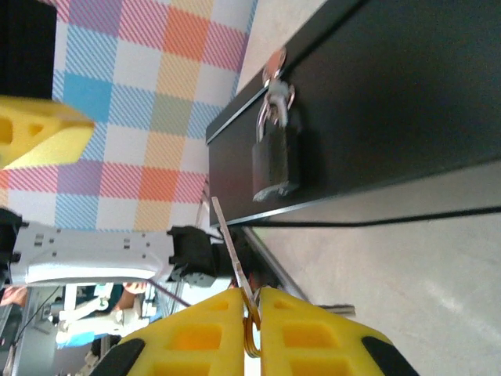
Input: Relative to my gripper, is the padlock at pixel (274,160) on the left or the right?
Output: right
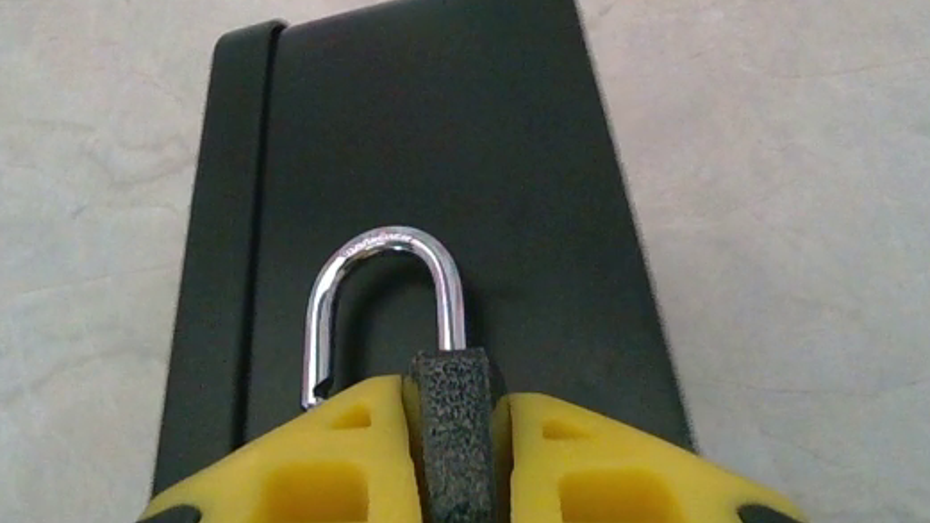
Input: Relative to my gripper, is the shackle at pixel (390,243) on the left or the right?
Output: left
